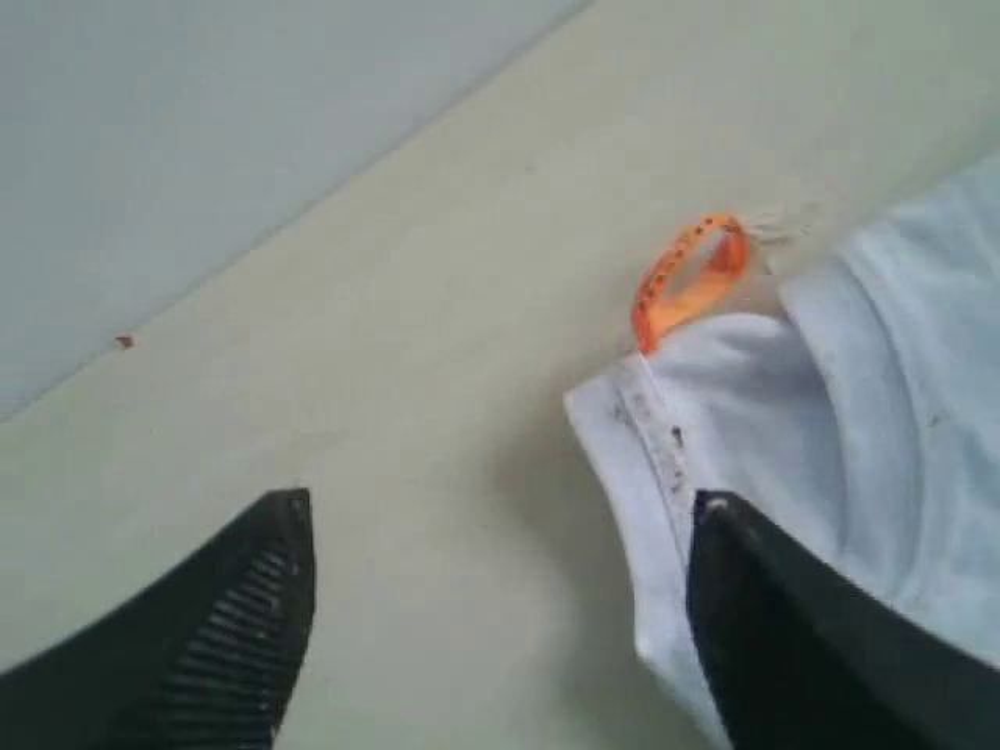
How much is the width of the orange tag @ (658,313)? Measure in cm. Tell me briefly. Edge to edge, the orange tag @ (658,313) spans 2.1 cm.
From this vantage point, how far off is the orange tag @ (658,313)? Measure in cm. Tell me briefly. The orange tag @ (658,313) is at a depth of 24.4 cm.
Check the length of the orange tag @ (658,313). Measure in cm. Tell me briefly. Measured end to end, the orange tag @ (658,313) is approximately 4.6 cm.
